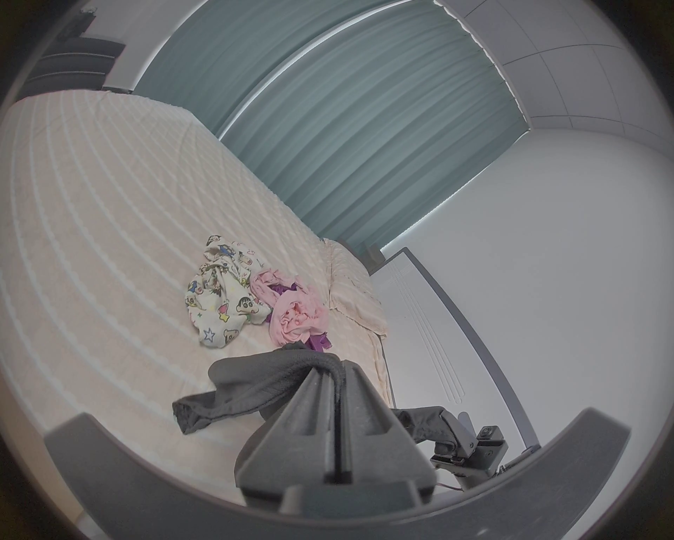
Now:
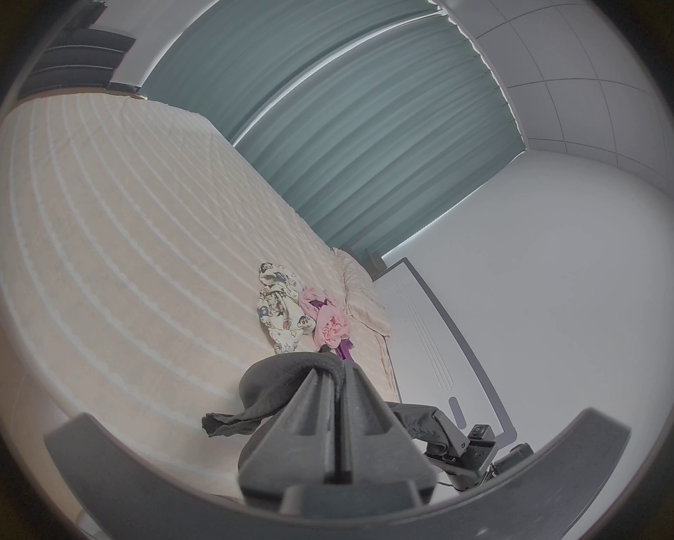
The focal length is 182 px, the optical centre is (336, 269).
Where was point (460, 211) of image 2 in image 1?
[464, 195]
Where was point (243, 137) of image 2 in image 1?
[229, 128]
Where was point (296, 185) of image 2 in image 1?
[284, 174]
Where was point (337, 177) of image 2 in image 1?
[326, 164]
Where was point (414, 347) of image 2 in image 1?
[414, 348]
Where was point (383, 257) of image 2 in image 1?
[382, 250]
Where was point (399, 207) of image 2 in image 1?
[396, 194]
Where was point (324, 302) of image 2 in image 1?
[291, 287]
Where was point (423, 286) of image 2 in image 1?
[425, 276]
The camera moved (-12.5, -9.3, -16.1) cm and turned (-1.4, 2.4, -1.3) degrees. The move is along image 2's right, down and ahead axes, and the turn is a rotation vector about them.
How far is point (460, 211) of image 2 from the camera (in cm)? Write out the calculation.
Same point in image 1: (464, 195)
Lens distortion: too large to triangulate
Depth ≈ 151.5 cm
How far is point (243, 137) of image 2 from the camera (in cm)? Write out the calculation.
Same point in image 1: (229, 128)
Lens distortion: too large to triangulate
Depth ≈ 128.0 cm
